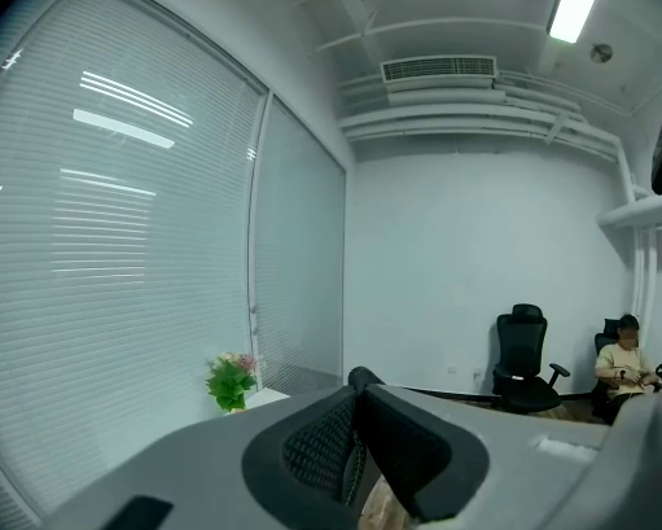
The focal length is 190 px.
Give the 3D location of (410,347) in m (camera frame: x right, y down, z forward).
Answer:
(0.800, 0.854, 1.786)

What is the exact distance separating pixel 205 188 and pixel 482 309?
2257mm

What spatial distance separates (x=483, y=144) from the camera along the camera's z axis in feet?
5.189

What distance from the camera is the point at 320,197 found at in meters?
1.570

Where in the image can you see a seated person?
(625, 366)

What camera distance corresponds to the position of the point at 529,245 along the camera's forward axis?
53.14 inches

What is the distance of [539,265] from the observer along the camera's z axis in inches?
50.85

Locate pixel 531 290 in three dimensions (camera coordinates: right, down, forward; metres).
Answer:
(1.954, 0.211, 1.315)

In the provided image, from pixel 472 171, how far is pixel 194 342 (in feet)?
8.342

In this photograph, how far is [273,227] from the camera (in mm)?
1105

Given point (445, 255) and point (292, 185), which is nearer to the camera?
point (292, 185)

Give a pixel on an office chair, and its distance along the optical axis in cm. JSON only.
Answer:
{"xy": [524, 358], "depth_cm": 114.2}

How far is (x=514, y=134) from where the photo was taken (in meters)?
1.195

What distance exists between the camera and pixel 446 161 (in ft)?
5.745

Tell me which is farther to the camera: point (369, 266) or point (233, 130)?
point (369, 266)

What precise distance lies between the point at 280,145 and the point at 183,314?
1.044 metres

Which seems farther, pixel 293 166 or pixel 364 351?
pixel 364 351

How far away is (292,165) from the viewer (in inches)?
48.55

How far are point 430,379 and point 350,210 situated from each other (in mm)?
2011
